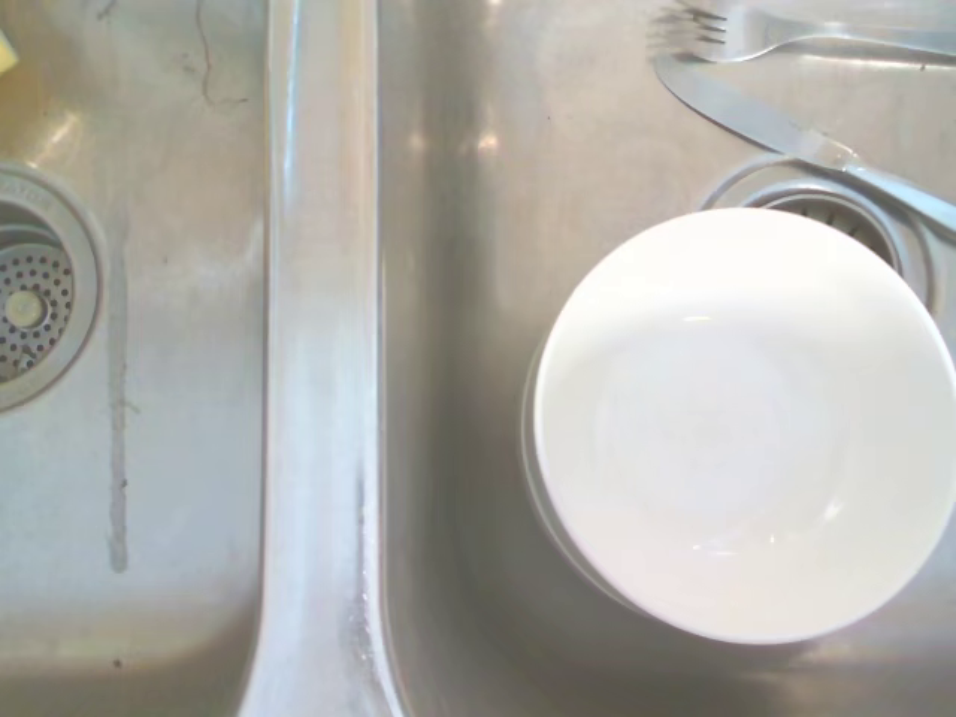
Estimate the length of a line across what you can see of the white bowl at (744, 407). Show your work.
True span ≈ 14.5 cm
Edge pixels: (743, 209), (743, 641)
Span in the image = 641 - 209 = 432 px
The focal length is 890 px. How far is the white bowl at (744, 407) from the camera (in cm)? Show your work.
Distance = focal length × true span / span in the image = 890 × 14.5 / 432 = 29.9 cm
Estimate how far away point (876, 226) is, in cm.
41.2
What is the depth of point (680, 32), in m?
0.42
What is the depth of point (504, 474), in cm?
40.1
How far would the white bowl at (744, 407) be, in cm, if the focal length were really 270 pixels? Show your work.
Distance = focal length × true span / span in the image = 270 × 14.5 / 432 = 9.1 cm
